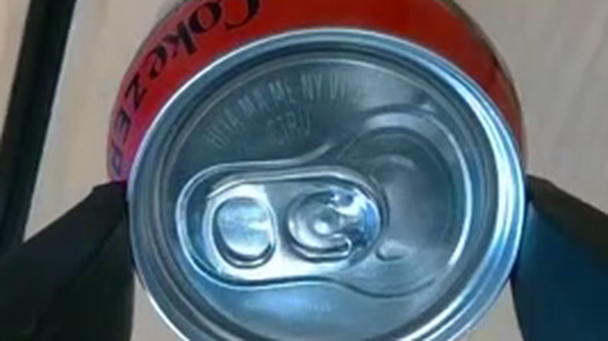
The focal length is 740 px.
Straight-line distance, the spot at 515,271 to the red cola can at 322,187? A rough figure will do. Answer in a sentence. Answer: The spot at 515,271 and the red cola can at 322,187 sit about 28 mm from each other.
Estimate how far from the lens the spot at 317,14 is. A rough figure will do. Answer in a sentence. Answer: From where the picture was taken, the spot at 317,14 is about 92 mm away.
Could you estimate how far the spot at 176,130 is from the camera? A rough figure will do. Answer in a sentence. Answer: Measured from the camera, the spot at 176,130 is 95 mm away.
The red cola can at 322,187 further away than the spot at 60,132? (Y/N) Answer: N
